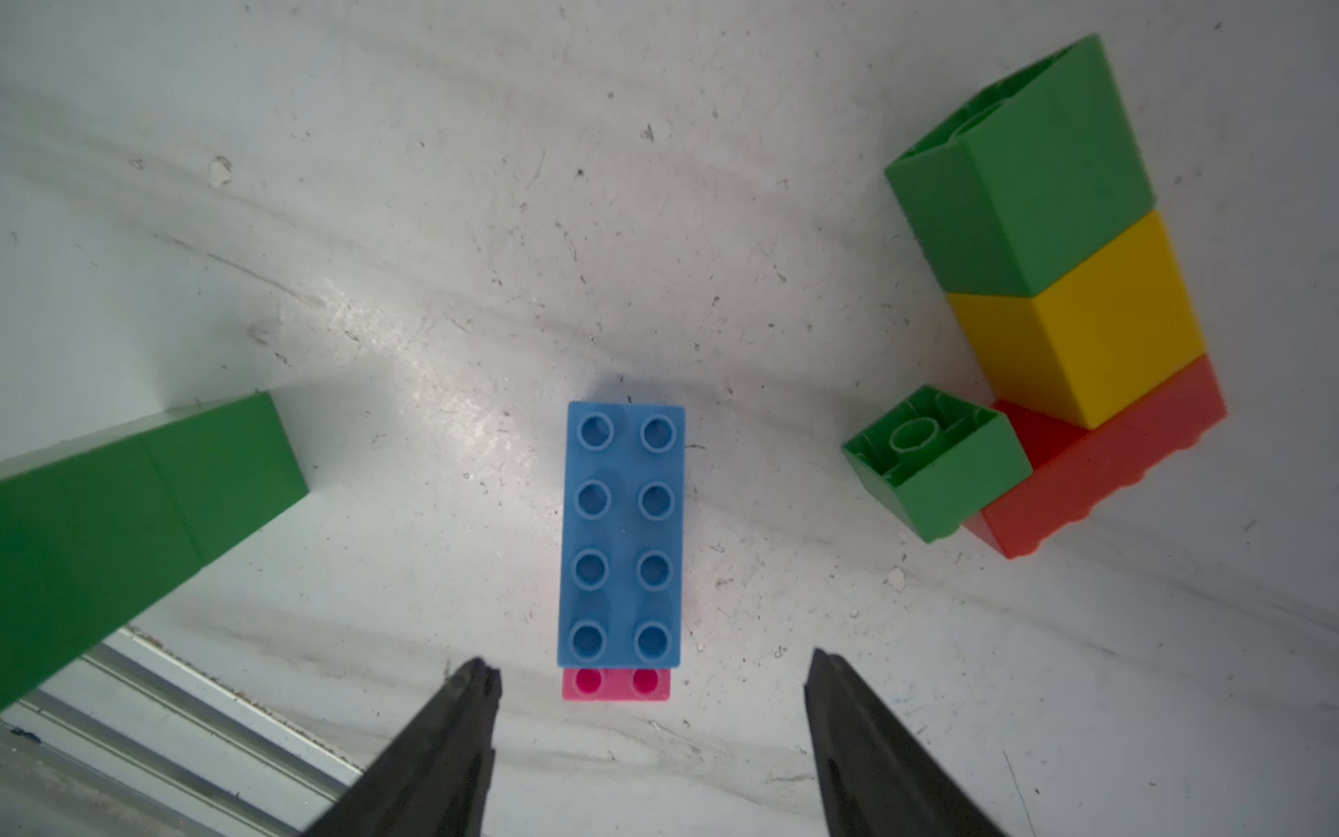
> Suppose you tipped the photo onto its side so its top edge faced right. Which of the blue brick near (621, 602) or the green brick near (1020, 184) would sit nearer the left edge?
The blue brick.
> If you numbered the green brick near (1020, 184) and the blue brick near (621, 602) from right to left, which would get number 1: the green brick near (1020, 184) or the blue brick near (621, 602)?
The green brick.
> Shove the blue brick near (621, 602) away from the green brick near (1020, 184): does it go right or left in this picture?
Left.
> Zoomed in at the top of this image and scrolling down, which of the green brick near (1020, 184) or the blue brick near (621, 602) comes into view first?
The green brick.
